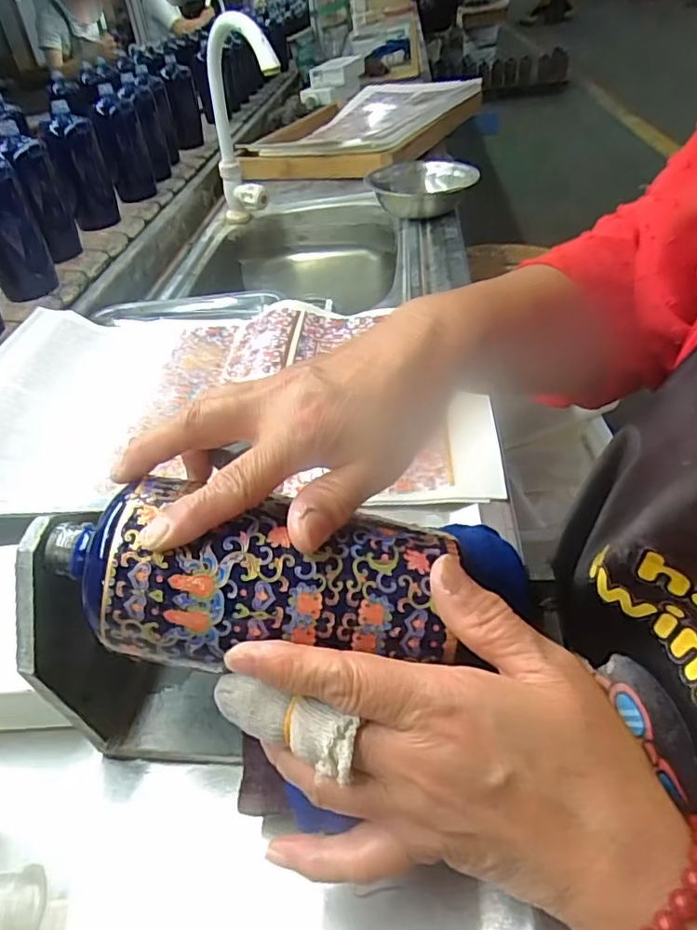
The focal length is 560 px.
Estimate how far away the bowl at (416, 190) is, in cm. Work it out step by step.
Endpoints: (372, 189), (480, 173)
Physical size ≈ 16.7 cm
Size in pixels = √((480 - 372)² + (189 - 173)²) = 109 px
Distance from the camera = focal length · physical size / size in pixels = 560 · 16.7 / 109 = 85.8 cm
